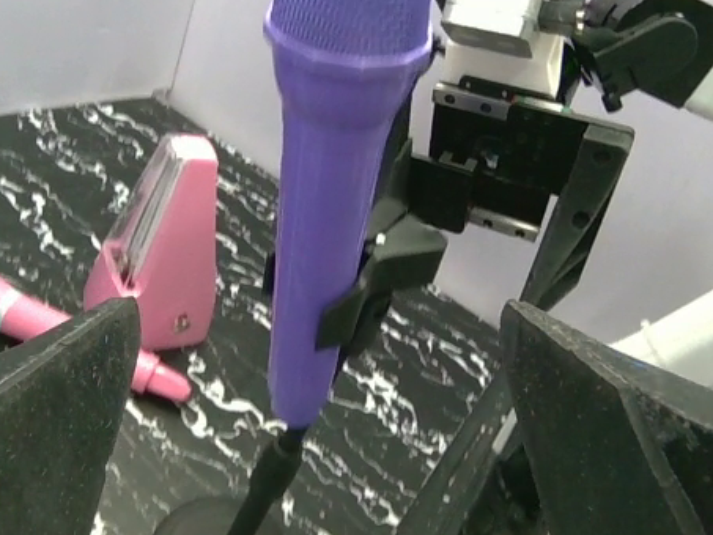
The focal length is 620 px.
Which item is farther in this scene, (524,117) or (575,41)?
(575,41)

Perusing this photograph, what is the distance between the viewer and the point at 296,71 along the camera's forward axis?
0.17m

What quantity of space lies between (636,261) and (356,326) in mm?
608

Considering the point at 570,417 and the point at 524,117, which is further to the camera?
the point at 524,117

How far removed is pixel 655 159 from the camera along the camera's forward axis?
2.393 ft

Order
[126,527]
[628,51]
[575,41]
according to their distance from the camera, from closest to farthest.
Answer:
[628,51]
[575,41]
[126,527]

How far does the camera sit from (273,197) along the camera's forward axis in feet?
2.95

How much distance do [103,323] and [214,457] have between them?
42.2cm

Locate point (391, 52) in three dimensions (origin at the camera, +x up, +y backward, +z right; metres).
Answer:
(0.058, -0.165, 0.009)

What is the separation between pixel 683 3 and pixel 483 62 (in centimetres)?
13.1

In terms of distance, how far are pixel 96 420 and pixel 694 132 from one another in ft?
2.45

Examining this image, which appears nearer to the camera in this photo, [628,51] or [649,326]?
[628,51]

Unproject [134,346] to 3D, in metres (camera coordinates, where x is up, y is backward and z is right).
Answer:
(-0.019, -0.146, -0.053)

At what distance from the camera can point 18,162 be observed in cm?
72.1

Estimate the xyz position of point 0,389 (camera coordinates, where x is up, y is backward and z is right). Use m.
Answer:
(-0.017, -0.086, -0.051)

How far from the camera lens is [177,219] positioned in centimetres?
51.2

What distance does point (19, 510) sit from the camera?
0.298ft

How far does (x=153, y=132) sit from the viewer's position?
0.91 m

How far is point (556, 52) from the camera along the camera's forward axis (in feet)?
0.98

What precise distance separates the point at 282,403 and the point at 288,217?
0.11 metres

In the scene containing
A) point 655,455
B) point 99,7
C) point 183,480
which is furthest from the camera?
point 99,7

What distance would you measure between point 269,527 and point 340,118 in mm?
396

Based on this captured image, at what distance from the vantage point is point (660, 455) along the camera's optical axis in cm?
8.3
